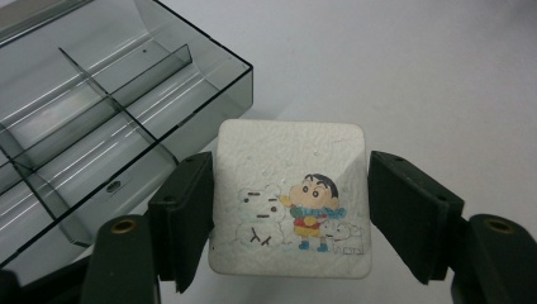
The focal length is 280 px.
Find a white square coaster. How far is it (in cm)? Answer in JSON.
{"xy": [291, 231], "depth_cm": 8.6}
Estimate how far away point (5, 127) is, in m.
0.18
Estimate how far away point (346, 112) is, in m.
0.19
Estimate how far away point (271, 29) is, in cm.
23.4
